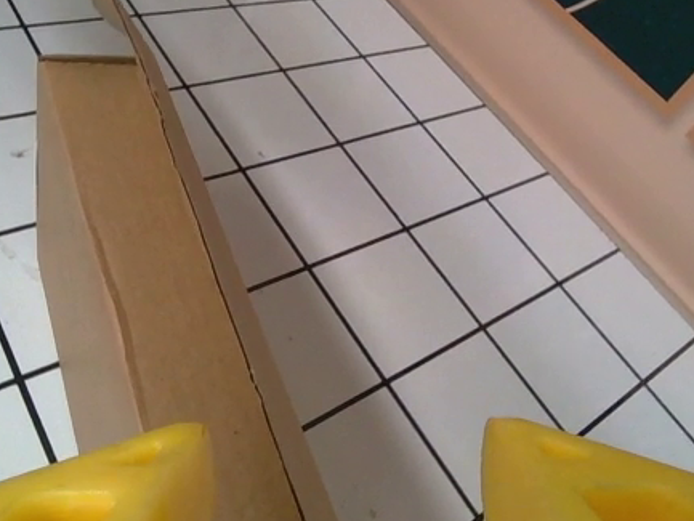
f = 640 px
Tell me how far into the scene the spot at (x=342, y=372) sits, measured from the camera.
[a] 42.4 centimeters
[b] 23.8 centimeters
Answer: [a] 42.4 centimeters
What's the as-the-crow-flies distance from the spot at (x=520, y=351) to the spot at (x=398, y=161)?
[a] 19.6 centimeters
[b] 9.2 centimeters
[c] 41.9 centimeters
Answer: [a] 19.6 centimeters
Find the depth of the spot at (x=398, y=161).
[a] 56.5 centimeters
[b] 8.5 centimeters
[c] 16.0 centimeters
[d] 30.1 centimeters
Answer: [a] 56.5 centimeters
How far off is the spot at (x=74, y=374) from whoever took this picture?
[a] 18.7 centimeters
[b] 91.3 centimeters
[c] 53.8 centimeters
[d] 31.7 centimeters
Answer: [d] 31.7 centimeters
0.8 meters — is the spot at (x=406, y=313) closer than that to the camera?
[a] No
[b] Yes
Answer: [b] Yes
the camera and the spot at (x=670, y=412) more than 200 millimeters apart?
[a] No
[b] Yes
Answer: [b] Yes
